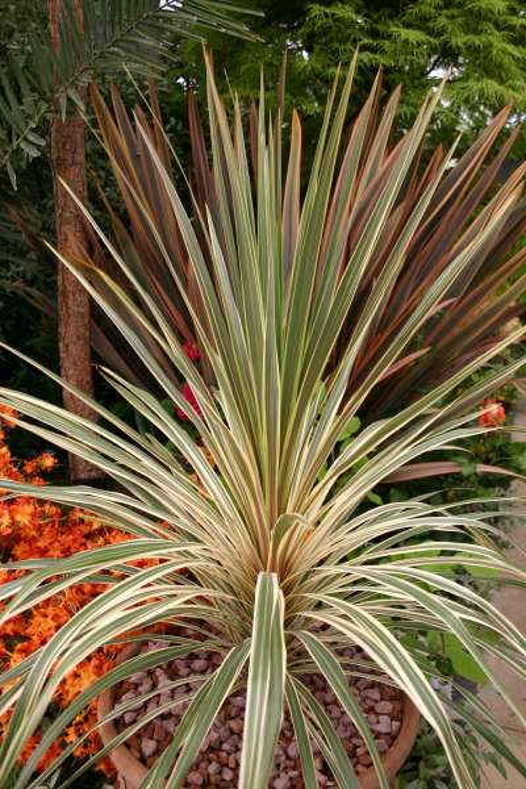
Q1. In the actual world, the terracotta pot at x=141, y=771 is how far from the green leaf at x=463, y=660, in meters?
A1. 0.48

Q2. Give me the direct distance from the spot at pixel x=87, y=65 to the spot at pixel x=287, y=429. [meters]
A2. 0.74

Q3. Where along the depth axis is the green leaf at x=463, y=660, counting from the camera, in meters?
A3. 1.62

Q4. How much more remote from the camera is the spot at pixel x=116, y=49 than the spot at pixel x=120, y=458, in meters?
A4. 0.30

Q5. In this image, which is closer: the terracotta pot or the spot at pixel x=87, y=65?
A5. terracotta pot

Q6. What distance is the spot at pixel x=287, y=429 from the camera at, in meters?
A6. 1.58

